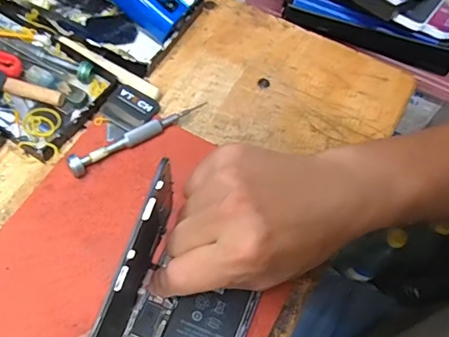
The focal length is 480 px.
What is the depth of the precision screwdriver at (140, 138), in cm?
38.2
